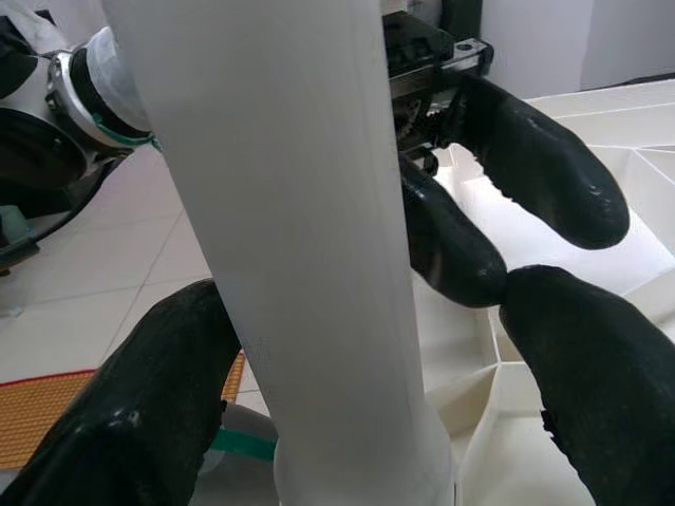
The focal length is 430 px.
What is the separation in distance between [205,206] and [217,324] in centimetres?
2.4

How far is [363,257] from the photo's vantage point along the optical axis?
68mm

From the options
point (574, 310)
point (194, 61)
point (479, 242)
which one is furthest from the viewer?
point (479, 242)

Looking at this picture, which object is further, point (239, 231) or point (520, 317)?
point (520, 317)

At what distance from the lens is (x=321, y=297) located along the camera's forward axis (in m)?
0.069

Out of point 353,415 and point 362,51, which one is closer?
point 362,51

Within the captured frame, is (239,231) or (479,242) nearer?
(239,231)

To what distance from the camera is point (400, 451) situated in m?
0.093

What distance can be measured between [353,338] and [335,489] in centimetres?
4.2

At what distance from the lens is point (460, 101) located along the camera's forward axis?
0.491 ft

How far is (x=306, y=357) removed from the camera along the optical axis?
0.076m

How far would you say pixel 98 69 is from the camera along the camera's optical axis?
232 mm

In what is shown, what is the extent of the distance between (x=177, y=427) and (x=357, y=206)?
0.043m

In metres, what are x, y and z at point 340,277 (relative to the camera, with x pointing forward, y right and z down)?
(0.067, 0.000, 0.004)

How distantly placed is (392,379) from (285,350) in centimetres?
2.2

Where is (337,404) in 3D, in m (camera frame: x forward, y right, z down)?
(0.081, 0.000, 0.028)

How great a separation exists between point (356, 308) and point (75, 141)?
254 mm

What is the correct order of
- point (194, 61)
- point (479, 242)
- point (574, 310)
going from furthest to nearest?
point (479, 242)
point (574, 310)
point (194, 61)

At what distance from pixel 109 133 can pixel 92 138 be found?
0.012 metres

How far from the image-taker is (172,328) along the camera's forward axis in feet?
0.233

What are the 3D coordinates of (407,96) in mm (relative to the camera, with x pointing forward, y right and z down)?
(145, 24, -53)

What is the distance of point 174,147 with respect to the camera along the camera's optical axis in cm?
6.0

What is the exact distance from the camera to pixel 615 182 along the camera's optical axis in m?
0.110
